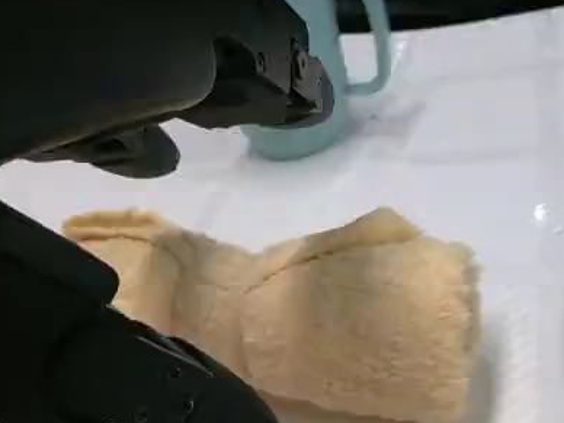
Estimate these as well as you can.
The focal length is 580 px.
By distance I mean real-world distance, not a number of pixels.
| distance from point (553, 70) to point (441, 333) | 26.4 centimetres |
| towel pixel | (340, 319) |
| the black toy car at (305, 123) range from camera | no black toy car in this image |
